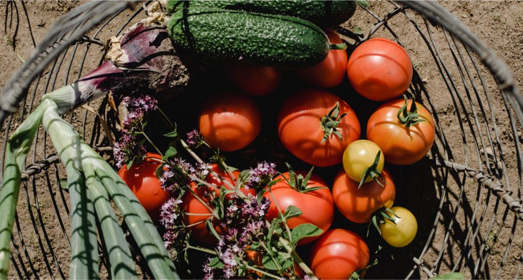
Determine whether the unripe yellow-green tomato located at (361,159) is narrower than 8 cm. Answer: yes
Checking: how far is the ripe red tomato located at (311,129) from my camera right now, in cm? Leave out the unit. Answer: 42.3
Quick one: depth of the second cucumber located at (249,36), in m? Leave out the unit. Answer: 0.389
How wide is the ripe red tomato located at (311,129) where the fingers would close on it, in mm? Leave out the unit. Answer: 69
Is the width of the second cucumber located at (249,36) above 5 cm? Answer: no
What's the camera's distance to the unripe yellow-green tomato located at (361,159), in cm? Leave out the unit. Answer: 40.2
